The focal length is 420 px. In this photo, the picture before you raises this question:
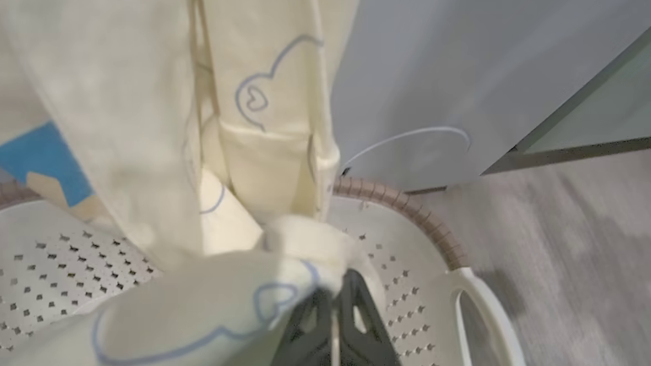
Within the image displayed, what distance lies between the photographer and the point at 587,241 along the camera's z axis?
494mm

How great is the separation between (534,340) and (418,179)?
0.691 ft

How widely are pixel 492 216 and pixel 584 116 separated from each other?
0.151 m

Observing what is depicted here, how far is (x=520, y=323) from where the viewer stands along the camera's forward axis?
420 millimetres

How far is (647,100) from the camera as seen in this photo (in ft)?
1.226

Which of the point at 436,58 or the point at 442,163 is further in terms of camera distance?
the point at 442,163

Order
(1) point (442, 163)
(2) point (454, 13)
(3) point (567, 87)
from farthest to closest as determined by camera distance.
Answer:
1. (1) point (442, 163)
2. (3) point (567, 87)
3. (2) point (454, 13)

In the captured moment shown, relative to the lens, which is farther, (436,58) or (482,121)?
(482,121)

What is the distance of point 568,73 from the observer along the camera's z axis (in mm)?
287

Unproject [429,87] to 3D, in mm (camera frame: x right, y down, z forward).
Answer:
(63, -58, 256)

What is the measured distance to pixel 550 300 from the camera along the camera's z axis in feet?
1.445

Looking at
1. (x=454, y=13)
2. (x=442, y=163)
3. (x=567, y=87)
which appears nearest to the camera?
(x=454, y=13)

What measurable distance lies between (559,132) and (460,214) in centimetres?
13.2

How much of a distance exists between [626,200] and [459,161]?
327mm

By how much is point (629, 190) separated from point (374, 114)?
0.490 metres

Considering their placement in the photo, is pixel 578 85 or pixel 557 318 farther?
pixel 557 318

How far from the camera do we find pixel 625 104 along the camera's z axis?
36.9 centimetres

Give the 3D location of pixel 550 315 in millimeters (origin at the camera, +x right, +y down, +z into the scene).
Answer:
(245, 145, 432)

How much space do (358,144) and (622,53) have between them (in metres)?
0.190

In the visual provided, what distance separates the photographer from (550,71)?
0.278 meters

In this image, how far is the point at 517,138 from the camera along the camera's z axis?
378 mm

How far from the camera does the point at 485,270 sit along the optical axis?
43.9 cm

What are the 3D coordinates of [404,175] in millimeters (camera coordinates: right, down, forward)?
(73, -6, 389)
